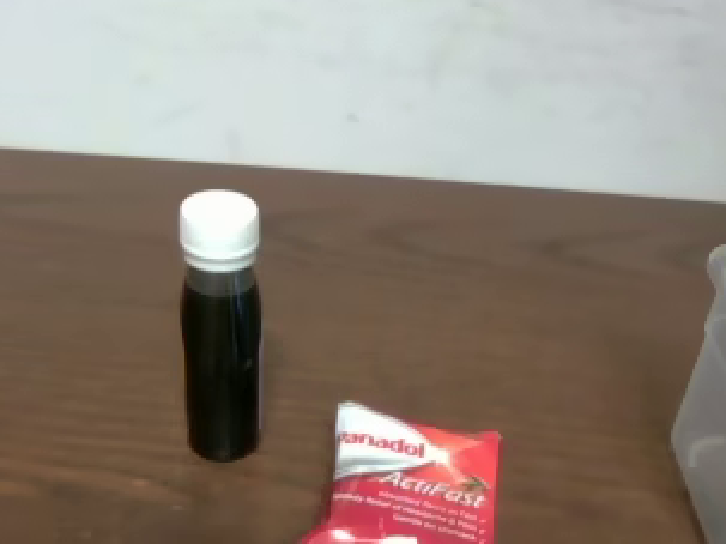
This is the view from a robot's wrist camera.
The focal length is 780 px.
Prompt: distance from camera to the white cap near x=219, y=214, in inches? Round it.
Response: ~11 in.

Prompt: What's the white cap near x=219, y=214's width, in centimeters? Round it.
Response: ~3 cm.

